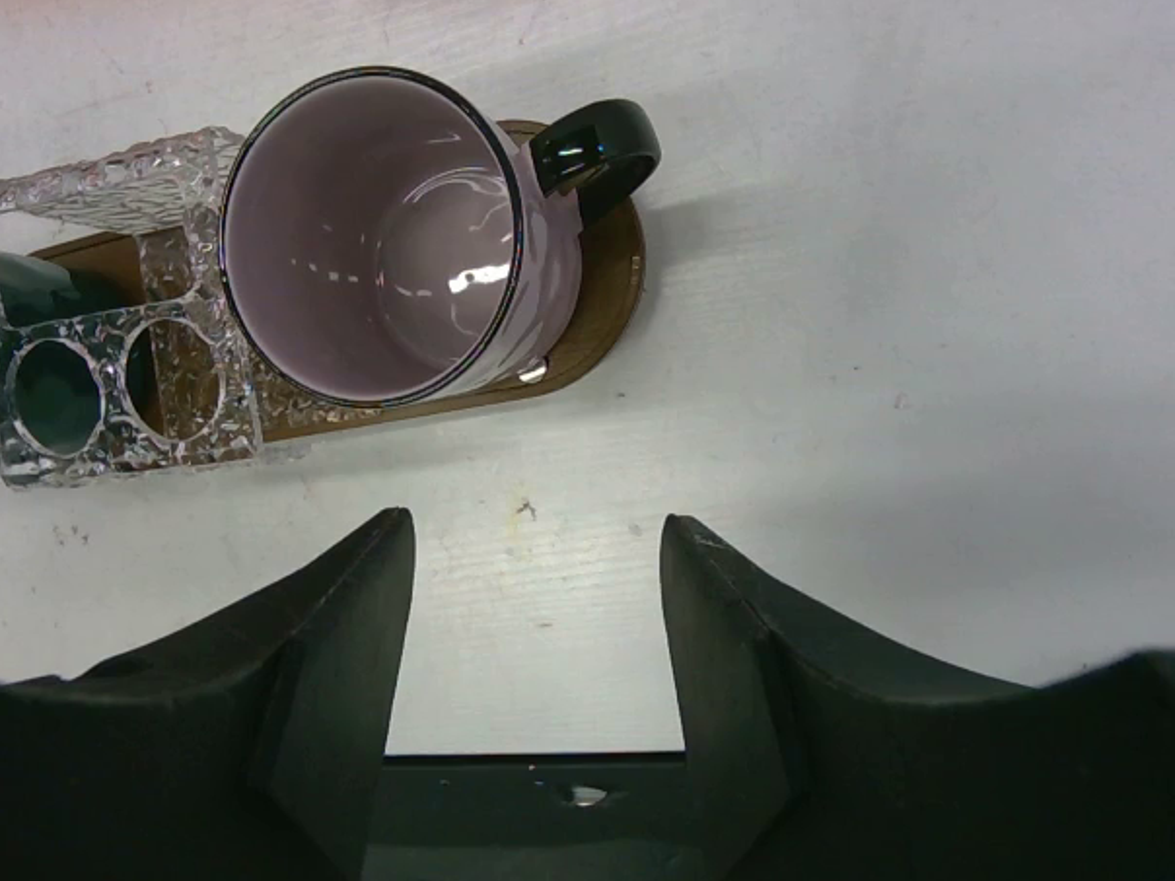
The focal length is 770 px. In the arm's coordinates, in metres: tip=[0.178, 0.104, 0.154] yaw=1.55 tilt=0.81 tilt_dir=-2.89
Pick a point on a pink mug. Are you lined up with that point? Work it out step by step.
Pink mug: pixel (403, 265)
Spot straight below the gripper: (647, 443)
Error right in the image ~ -0.084 m
Error up in the image ~ 0.065 m
Image right, in the arm's axes = (cos(yaw), sin(yaw)) = (cos(1.55), sin(1.55)) = (0.021, 1.000)
Image up, in the arm's axes = (-sin(yaw), cos(yaw)) = (-1.000, 0.021)
Move = error right * image right + error up * image up = -0.084 * (0.021, 1.000) + 0.065 * (-1.000, 0.021) = (-0.067, -0.083) m
Goal = tip + move = (0.178, 0.104) + (-0.067, -0.083) = (0.111, 0.021) m
Length of the move = sqrt((-0.067)**2 + (-0.083)**2) = 0.107 m
Lined up (within 0.02 m)? 0.107 >= 0.02, so no
